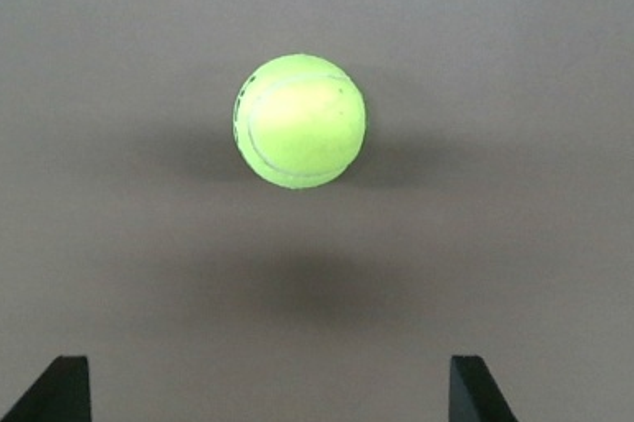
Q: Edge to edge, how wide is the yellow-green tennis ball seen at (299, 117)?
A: ~0.064 m
